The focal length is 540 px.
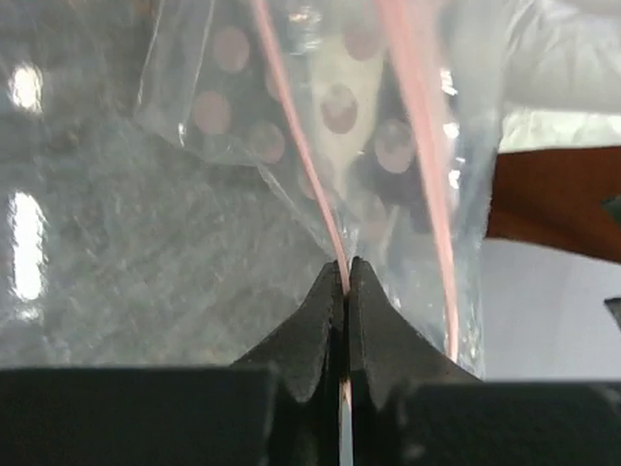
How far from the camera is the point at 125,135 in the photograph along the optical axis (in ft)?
1.07

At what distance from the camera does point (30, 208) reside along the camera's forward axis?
0.28 metres

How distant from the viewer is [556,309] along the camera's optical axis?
2.916ft

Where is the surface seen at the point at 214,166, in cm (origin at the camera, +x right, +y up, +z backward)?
(-7.2, 5.1, -41.0)

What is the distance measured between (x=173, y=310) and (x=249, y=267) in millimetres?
100

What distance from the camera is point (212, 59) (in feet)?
0.85

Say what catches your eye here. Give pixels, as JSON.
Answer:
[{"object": "zipper", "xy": [283, 97]}, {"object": "dotted film", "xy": [235, 77]}]

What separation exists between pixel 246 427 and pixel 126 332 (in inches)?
14.04

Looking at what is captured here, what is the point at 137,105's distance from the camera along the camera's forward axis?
1.083ft

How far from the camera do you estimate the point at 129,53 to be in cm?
31.6

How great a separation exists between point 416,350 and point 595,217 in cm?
65.9

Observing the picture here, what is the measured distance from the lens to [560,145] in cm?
36.5

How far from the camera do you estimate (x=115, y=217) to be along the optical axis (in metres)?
0.34

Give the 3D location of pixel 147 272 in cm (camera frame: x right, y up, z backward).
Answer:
(-10.9, -2.6, -37.0)

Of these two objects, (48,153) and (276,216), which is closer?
(48,153)

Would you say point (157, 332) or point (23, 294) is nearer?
point (23, 294)

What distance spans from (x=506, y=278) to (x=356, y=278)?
857mm

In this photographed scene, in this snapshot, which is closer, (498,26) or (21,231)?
(21,231)
